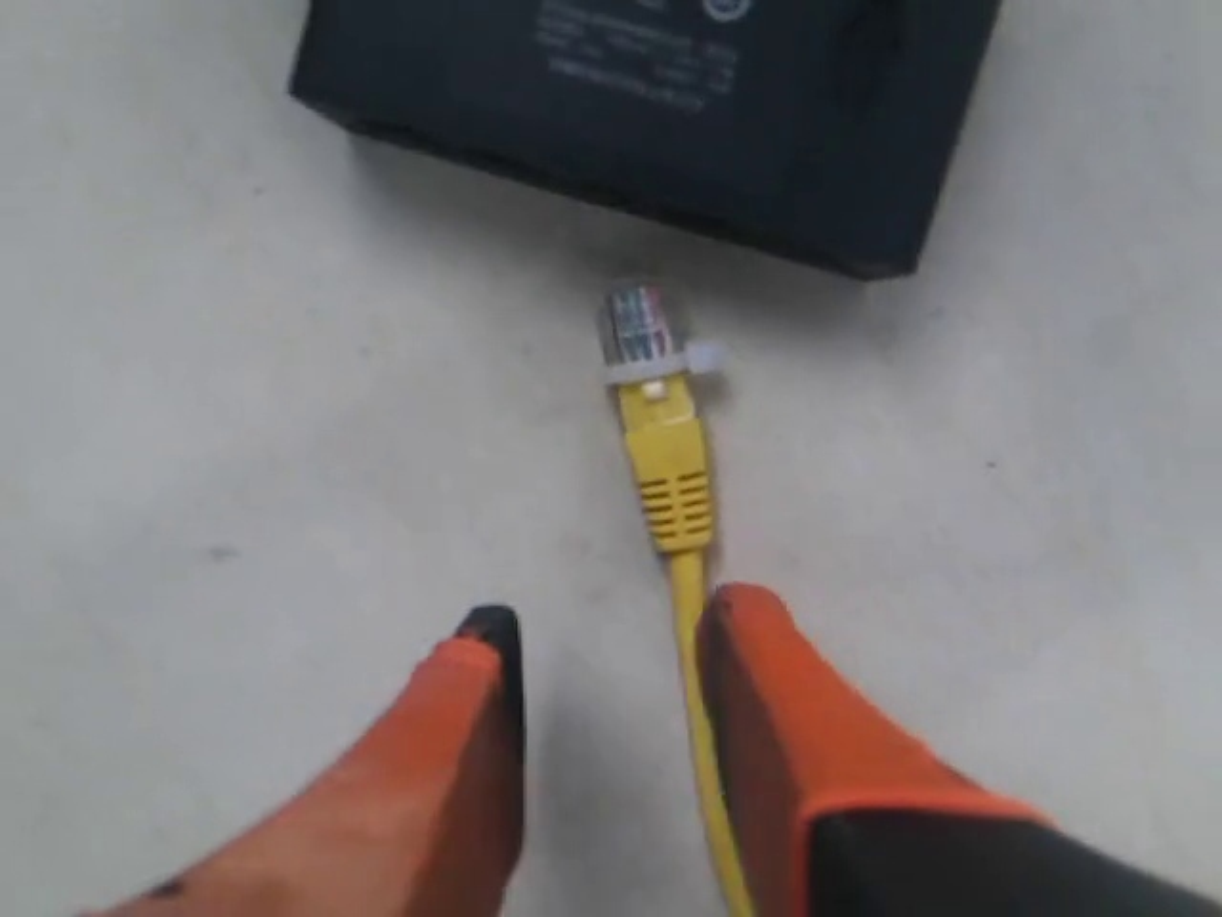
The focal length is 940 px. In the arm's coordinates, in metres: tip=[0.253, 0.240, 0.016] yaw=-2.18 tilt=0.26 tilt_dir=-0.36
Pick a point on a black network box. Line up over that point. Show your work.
Black network box: at (787, 128)
Where the gripper would land: (625, 631)
Error right in the image: about 0.018 m
Error up in the image: about 0.069 m
Image right, in the arm's axes = (cos(yaw), sin(yaw)) = (cos(-2.18), sin(-2.18)) = (-0.572, -0.820)
Image up, in the arm's axes = (-sin(yaw), cos(yaw)) = (0.820, -0.572)
Move = error right * image right + error up * image up = 0.018 * (-0.572, -0.820) + 0.069 * (0.820, -0.572) = (0.046, -0.054) m
Target = tip + move = (0.253, 0.240) + (0.046, -0.054) = (0.299, 0.186) m
Length of the move = sqrt(0.046^2 + (-0.054)^2) = 0.071 m
Lined up already (within 0.02 m)? 0.071 >= 0.02, so no
